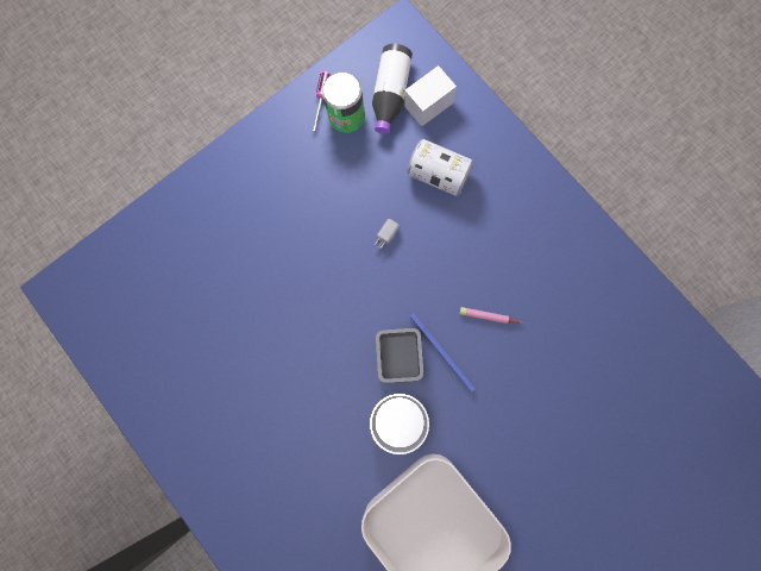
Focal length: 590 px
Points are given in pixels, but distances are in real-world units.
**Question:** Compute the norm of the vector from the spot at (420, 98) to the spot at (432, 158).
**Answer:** 12.7 cm

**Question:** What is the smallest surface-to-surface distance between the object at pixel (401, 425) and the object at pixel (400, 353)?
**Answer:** 2.1 cm

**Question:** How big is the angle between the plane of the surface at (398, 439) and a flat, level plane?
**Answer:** 0 deg

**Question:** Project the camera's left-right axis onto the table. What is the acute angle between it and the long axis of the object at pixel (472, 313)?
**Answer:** 11 deg

